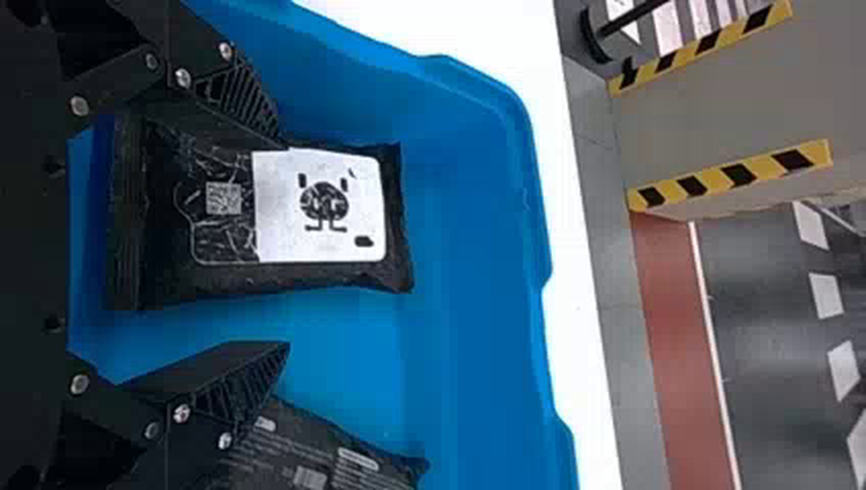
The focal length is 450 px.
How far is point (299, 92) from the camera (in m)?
0.22
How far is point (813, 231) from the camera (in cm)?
538.9
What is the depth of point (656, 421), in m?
2.03
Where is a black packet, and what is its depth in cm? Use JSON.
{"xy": [193, 250], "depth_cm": 17.8}
